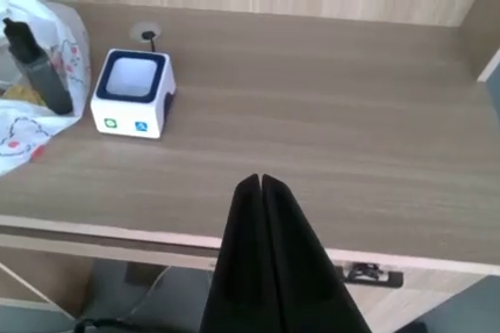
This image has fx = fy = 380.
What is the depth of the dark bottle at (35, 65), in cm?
49.8
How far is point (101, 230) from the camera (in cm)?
48.9
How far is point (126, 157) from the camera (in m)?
0.541
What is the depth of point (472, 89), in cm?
62.3
